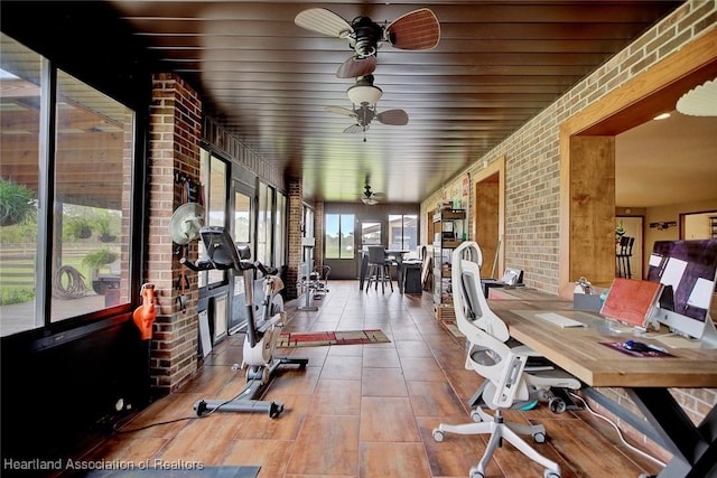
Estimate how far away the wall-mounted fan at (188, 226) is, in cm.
270.1
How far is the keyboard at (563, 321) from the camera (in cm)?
182.8
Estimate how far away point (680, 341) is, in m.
1.442
